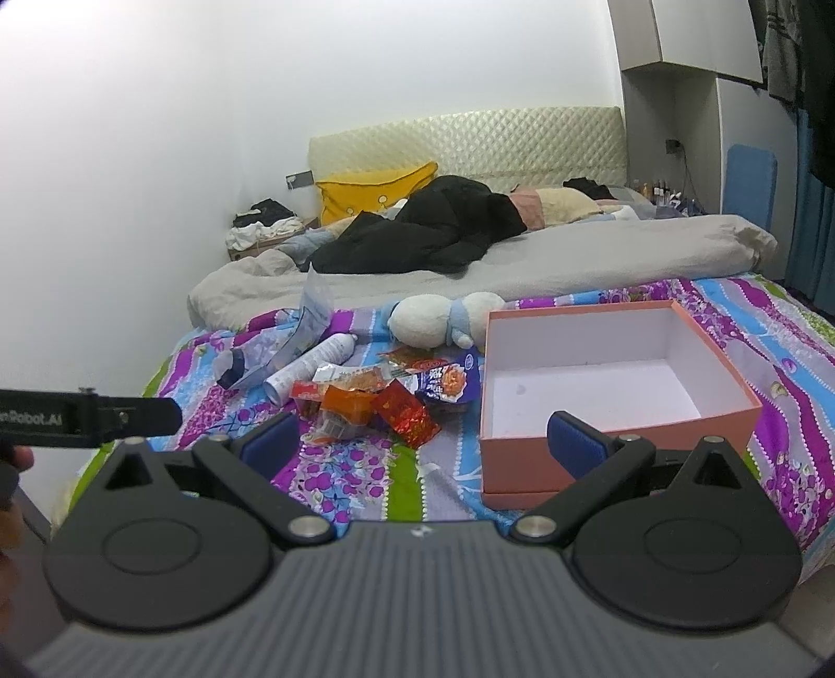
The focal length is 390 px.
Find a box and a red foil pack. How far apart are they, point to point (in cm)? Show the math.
Box: at (627, 368), depth ≈ 62.2 cm
Red foil pack: at (404, 413), depth ≈ 56.1 cm
Difference across the image ≈ 39.4 cm
Depth difference = 62.2 - 56.1 = 6.1 cm
Total distance = sqrt(difference across the image^2 + depth difference^2) = sqrt(39.4^2 + 6.1^2) = 39.9 cm
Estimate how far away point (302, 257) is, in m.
1.312
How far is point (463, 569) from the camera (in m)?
0.047
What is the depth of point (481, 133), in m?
1.950
